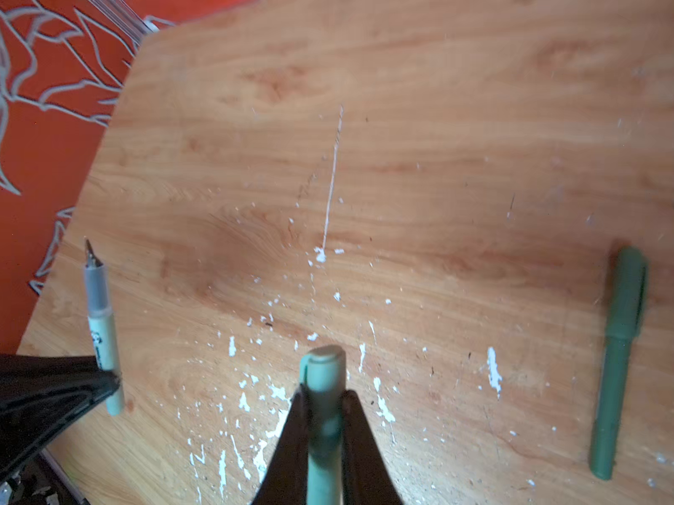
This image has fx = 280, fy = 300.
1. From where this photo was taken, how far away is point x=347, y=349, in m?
That's 0.265 metres.
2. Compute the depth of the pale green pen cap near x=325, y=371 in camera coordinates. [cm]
Looks like 8.6 centimetres.
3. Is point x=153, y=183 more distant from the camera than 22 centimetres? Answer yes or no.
Yes
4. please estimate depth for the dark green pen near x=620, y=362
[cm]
Roughly 18.9 centimetres.
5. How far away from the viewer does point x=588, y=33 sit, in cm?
About 24.6 centimetres.
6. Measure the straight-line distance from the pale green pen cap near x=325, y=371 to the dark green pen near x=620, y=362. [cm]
Roughly 21.2 centimetres.
